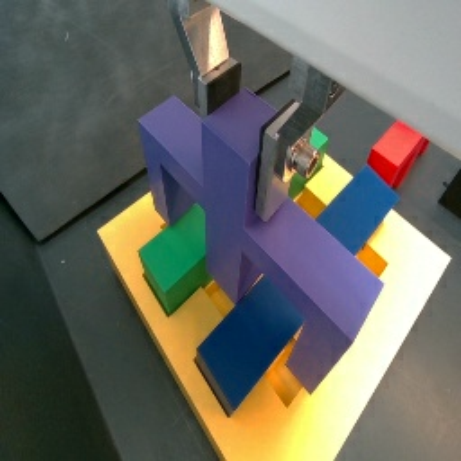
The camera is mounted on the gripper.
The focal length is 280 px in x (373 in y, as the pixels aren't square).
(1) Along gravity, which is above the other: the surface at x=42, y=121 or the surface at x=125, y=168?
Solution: The surface at x=42, y=121 is higher.
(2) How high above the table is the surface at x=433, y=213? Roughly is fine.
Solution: It's 0 mm up.
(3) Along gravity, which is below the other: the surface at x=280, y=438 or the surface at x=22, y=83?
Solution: The surface at x=280, y=438 is lower.
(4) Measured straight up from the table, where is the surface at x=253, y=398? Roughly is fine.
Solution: Its height is 52 mm.
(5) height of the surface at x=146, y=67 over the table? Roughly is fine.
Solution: Its height is 73 mm.
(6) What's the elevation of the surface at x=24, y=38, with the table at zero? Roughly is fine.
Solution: Its height is 120 mm.
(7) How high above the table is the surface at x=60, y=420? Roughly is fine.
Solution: Its height is 48 mm.
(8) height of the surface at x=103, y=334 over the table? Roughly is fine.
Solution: It's 0 mm up.
